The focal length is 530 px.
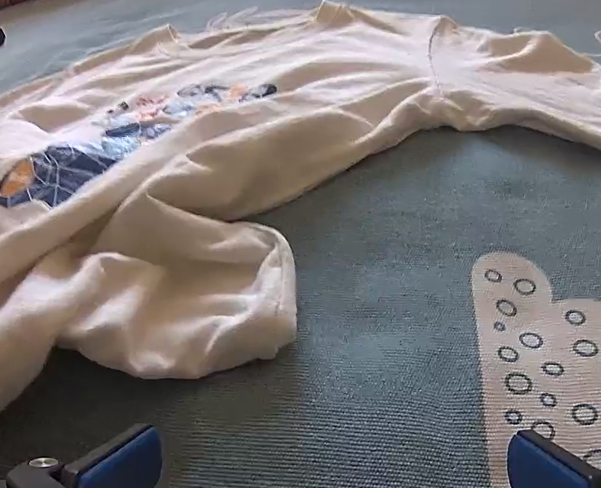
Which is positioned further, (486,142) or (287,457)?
(486,142)

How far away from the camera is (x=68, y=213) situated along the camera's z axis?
0.711 ft

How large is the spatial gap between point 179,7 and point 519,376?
1.922ft

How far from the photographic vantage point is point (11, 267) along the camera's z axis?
0.196m

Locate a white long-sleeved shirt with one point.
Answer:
(326, 100)

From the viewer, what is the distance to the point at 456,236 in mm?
232

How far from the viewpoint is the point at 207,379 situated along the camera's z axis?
194 mm

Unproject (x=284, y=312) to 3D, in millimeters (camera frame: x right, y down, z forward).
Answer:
(-6, 24, 191)

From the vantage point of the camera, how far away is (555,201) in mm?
238

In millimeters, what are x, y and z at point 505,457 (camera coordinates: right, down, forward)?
(66, 68, 155)

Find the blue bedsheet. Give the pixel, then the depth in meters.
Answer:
(392, 389), 0.181 meters

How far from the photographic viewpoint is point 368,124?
0.288 metres

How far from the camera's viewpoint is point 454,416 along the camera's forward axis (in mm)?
170

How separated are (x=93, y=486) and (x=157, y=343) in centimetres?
9.8

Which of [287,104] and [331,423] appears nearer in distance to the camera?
[331,423]

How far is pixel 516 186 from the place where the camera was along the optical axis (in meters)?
0.251

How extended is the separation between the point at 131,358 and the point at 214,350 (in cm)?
3.0

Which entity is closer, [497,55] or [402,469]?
[402,469]

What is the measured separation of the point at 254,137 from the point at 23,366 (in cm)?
14.7
